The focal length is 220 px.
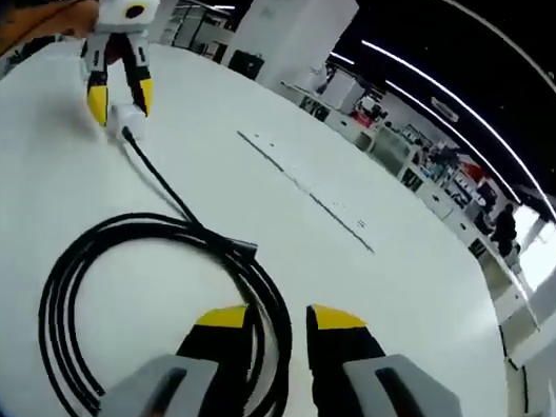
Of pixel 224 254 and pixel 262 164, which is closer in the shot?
pixel 224 254

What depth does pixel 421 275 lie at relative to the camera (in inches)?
11.45

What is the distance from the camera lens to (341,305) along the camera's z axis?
17.8 cm

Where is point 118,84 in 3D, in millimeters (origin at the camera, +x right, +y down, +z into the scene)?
(-345, -269, 333)

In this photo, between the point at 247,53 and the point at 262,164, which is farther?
the point at 247,53

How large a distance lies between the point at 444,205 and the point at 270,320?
7.222ft

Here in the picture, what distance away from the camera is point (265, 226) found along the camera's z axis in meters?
0.216

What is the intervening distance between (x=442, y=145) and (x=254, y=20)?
16.436 ft

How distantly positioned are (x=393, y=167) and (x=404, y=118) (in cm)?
430.6

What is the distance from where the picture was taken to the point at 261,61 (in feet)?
7.916

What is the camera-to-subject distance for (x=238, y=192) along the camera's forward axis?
0.787ft

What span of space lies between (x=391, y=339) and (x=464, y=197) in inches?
250.76

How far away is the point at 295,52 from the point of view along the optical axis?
243.4 cm

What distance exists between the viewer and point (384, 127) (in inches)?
66.60

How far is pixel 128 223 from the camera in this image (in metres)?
0.134

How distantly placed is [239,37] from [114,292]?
3.655 meters

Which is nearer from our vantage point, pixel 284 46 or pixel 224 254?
pixel 224 254

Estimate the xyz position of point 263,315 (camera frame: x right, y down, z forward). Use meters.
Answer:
(-0.010, 0.073, 0.140)

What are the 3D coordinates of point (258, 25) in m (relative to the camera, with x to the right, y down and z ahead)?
(-0.280, -2.591, 2.365)

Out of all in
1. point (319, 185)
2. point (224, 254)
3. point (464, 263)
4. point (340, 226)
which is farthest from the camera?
point (464, 263)

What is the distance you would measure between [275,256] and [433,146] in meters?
6.017

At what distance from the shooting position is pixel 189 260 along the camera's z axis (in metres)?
0.148

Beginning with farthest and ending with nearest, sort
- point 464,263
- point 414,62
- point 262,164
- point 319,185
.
1. point 414,62
2. point 464,263
3. point 319,185
4. point 262,164
